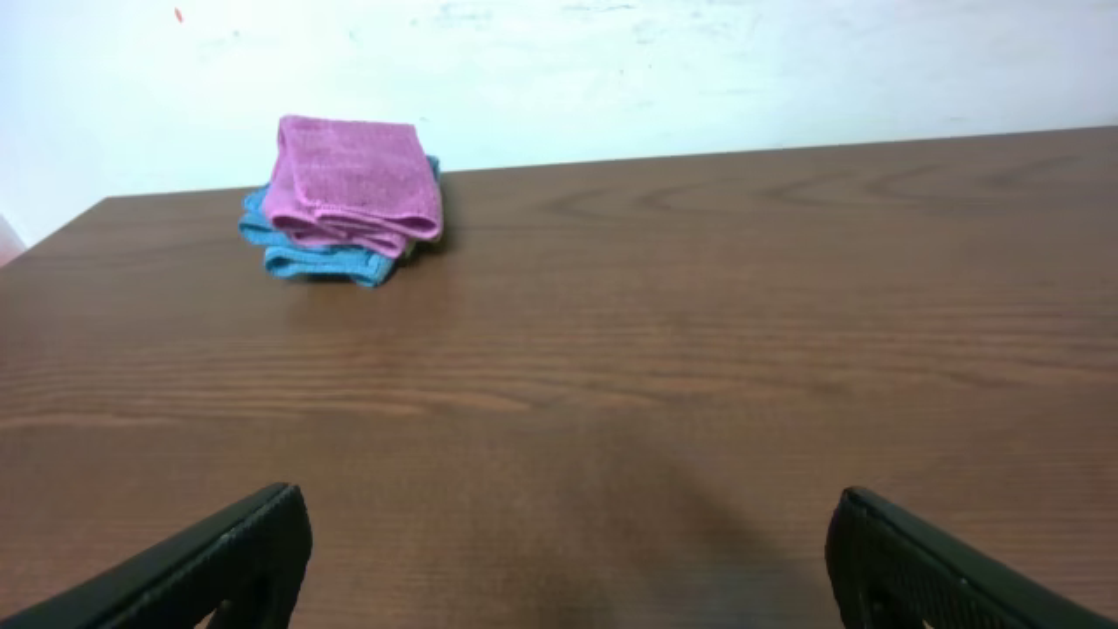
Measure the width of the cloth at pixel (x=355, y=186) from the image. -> approx. 0.120 m
